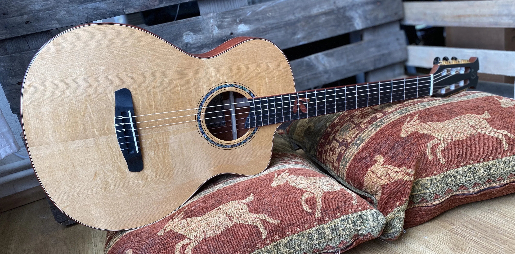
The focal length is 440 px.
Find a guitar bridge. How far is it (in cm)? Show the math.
Position in the image: (128, 129)
Endpoints: (120, 89), (135, 171)
Size in pixels = sqrt((135 - 120)^2 + (171 - 89)^2) = 83 px
Real size: about 16.8 cm
Distance = focal length * real size / size in pixels = 440 * 16.8 / 83 = 89.1 cm
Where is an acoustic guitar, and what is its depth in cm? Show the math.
Position in the image: (172, 116)
Endpoints: (27, 137), (475, 72)
Size in pixels = sqrt((475 - 27)^2 + (137 - 72)^2) = 453 px
Real size: about 93.5 cm
Distance = focal length * real size / size in pixels = 440 * 93.5 / 453 = 90.8 cm
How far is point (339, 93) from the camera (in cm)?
103.1
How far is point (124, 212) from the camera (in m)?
0.91
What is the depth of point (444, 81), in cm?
115.0
